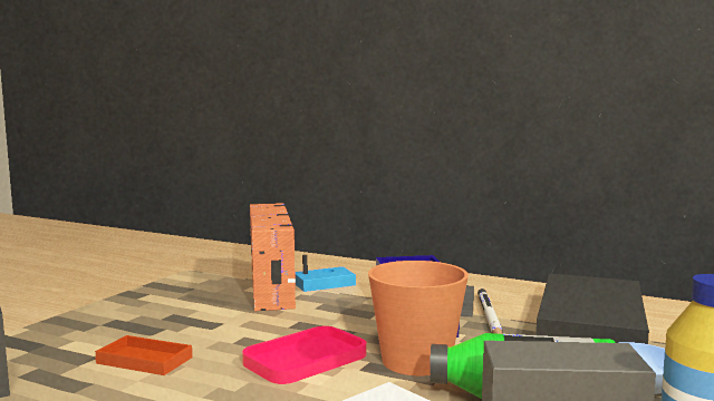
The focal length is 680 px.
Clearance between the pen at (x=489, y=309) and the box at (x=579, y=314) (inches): 1.2 inches
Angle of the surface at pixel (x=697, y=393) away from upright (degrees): 0°
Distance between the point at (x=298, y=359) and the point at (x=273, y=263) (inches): 6.0 inches
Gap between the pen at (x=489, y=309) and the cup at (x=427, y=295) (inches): 2.3 inches
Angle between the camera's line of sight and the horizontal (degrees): 10°
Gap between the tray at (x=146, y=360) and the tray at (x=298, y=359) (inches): 1.9 inches
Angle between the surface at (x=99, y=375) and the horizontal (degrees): 0°
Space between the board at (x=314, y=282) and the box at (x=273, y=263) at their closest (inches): 0.2 inches
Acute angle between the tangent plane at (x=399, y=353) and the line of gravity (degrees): 9°
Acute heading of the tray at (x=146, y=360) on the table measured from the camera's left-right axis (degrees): 21°
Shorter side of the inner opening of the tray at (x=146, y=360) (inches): 1.5 inches
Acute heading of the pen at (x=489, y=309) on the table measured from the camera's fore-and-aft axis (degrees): 4°
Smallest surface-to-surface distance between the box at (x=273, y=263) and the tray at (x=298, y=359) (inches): 3.6 inches
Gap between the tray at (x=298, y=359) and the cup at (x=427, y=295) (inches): 0.6 inches
